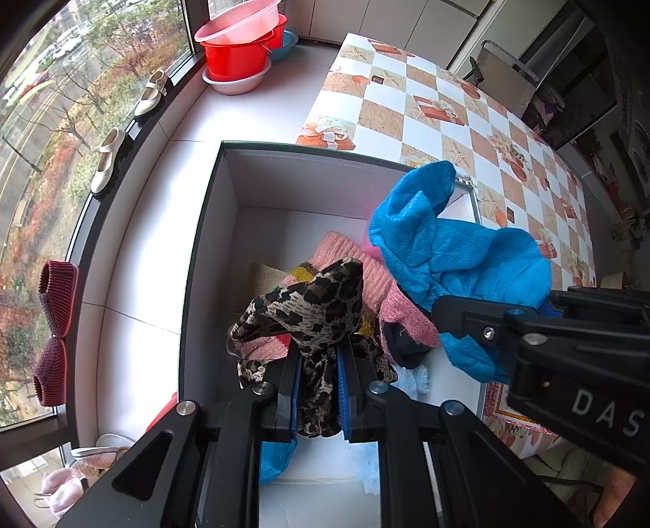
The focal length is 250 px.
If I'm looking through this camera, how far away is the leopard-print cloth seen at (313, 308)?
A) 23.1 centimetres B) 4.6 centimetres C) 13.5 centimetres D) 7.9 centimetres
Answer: D) 7.9 centimetres
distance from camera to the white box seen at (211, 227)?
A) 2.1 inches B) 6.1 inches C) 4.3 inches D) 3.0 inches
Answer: B) 6.1 inches
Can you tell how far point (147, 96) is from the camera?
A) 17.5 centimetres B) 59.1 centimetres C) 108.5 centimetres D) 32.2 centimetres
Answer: B) 59.1 centimetres
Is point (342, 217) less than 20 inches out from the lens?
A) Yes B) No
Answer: A) Yes
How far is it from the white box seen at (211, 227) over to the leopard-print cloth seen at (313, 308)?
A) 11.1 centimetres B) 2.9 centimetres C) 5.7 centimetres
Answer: A) 11.1 centimetres
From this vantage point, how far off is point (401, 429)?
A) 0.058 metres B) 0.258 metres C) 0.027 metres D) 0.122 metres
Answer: A) 0.058 metres
